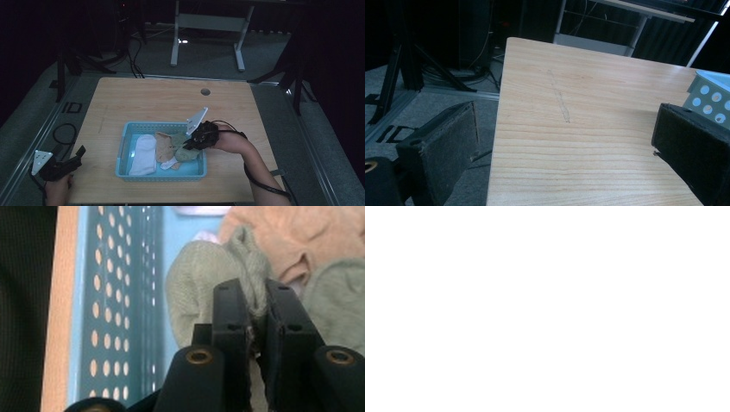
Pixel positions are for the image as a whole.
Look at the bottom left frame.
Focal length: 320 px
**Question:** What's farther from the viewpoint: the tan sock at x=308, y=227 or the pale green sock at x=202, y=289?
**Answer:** tan sock

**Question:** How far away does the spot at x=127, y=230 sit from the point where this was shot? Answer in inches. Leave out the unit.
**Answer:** 9.0

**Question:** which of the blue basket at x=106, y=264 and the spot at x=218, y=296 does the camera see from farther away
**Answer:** blue basket at x=106, y=264

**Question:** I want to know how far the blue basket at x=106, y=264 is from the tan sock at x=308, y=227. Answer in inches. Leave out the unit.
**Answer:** 5.3

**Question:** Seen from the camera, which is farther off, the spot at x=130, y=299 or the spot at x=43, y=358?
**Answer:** spot at x=43, y=358

